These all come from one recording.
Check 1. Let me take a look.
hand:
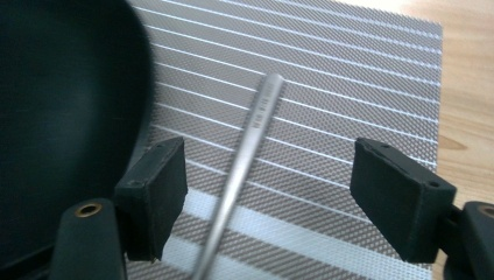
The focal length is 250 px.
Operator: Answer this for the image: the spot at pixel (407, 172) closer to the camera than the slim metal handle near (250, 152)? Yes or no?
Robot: Yes.
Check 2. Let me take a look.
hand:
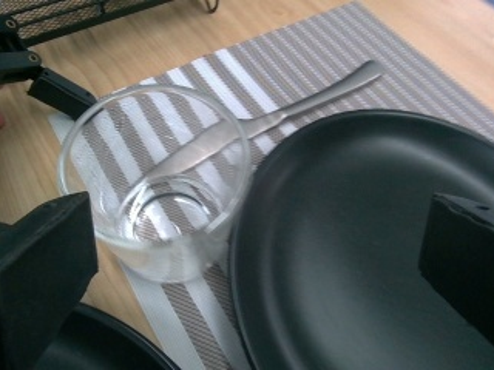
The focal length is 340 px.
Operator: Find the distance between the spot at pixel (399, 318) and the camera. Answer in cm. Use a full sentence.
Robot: Seen from the camera, the spot at pixel (399, 318) lies at a depth of 18.6cm.
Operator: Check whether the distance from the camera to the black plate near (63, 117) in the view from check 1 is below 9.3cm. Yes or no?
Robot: No.
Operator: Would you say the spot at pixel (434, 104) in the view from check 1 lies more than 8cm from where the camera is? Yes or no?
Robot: Yes.
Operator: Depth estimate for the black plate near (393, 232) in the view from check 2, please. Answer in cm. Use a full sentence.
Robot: The scene depth at the black plate near (393, 232) in the view from check 2 is 21.0cm.
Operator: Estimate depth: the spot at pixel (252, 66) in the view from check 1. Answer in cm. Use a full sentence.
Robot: The spot at pixel (252, 66) in the view from check 1 has a depth from the camera of 15.1cm.
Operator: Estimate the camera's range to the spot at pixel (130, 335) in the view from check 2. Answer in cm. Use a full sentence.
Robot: The camera sees the spot at pixel (130, 335) in the view from check 2 at a depth of 14.0cm.
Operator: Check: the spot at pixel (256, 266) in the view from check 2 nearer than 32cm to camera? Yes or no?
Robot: Yes.
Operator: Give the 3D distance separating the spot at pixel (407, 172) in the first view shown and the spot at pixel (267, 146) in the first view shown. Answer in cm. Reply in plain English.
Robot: Straight-line distance, the spot at pixel (407, 172) in the first view shown to the spot at pixel (267, 146) in the first view shown: 7.0cm.
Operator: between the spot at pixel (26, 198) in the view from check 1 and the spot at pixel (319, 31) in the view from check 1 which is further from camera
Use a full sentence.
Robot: For the spot at pixel (26, 198) in the view from check 1 versus the spot at pixel (319, 31) in the view from check 1, the deeper object is the spot at pixel (319, 31) in the view from check 1.
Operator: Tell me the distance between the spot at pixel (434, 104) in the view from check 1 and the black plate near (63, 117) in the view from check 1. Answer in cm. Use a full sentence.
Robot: The spot at pixel (434, 104) in the view from check 1 and the black plate near (63, 117) in the view from check 1 are 19.9cm apart.
